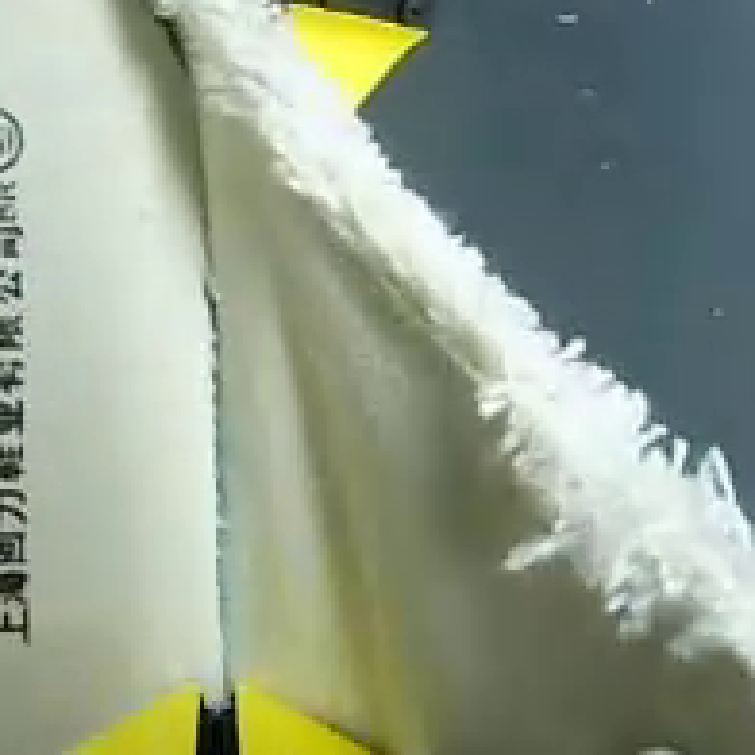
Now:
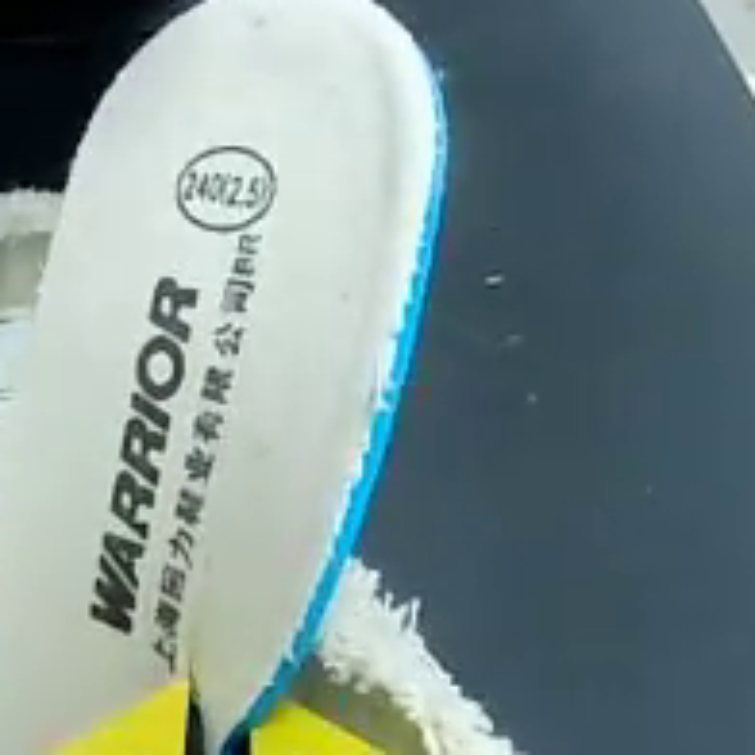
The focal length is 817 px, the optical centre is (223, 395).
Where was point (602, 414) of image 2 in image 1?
[676, 207]
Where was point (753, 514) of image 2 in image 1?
out of view
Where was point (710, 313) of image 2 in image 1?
out of view
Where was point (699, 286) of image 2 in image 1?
out of view
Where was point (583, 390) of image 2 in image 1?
[657, 174]
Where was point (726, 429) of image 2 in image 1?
out of view
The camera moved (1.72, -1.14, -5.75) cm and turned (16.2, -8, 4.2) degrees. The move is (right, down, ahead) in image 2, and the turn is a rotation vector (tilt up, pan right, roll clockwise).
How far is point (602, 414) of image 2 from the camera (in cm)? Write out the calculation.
In image 1: (676, 207)
Lens distortion: too large to triangulate
Depth ≈ 20.9 cm
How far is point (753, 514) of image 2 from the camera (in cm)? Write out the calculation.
In image 1: out of view, so can't triangulate
Depth ≈ 20.5 cm
